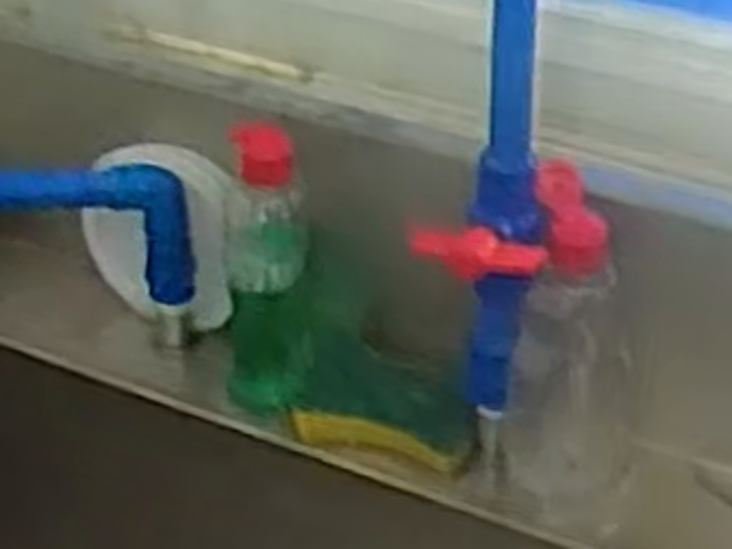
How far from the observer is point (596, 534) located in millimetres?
836

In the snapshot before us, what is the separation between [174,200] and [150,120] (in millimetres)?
45

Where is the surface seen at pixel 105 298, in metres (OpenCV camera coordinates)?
(-0.160, 0.014, 0.992)

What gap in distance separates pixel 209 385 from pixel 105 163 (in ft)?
0.47

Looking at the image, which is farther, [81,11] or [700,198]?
[81,11]

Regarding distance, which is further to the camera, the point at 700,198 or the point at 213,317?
the point at 213,317

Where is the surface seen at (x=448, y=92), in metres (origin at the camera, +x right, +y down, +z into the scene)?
(0.049, -0.109, 0.953)

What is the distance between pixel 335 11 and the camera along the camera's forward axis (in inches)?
37.03

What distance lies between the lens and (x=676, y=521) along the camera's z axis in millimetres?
830

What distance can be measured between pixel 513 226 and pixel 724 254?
108 millimetres

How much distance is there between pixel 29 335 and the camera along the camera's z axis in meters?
0.99

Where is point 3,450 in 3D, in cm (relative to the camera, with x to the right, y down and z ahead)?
(-25.2, 12.2, 113.2)

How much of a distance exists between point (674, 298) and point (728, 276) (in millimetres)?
29

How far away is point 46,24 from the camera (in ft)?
3.15

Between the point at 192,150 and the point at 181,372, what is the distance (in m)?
0.13

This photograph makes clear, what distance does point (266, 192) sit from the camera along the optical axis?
2.733 ft

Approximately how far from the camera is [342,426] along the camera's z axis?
0.84 metres

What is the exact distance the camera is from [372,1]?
3.099 feet

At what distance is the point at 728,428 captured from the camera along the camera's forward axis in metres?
0.81

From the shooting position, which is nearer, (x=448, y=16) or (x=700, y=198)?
(x=700, y=198)

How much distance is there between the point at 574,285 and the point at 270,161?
0.570 ft
